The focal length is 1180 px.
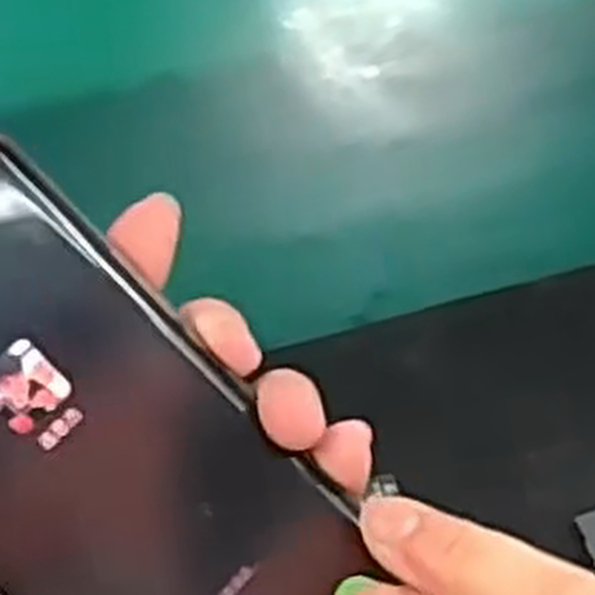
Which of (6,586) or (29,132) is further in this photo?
(29,132)

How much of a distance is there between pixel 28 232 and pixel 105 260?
1.9 cm

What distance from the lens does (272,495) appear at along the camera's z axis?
26.9 cm

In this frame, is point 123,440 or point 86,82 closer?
point 123,440

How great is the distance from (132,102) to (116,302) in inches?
15.71

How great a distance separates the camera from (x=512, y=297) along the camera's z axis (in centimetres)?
49.2

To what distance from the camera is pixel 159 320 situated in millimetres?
270

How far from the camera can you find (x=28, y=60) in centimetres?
66.0

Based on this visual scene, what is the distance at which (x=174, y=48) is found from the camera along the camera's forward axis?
67.6 centimetres

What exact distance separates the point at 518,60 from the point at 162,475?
446mm

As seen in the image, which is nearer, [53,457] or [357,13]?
[53,457]

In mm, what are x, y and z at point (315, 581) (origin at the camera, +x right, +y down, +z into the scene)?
(4, 64, 268)

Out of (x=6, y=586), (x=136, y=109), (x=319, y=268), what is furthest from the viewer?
(x=136, y=109)

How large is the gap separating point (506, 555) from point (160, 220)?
0.108 metres

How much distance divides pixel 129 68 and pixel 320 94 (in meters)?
0.110

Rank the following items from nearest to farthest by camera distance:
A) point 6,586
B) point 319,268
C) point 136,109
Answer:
point 6,586 → point 319,268 → point 136,109

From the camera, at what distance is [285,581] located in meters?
0.266

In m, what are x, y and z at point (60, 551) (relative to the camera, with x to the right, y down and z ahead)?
(-0.051, 0.055, 0.252)

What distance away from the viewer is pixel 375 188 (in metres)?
0.618

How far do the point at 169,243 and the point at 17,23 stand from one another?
0.440 meters

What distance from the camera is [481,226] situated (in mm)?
587

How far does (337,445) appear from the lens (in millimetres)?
271

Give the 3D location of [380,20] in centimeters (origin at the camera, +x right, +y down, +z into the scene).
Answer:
(4.6, -15.5, 66.3)
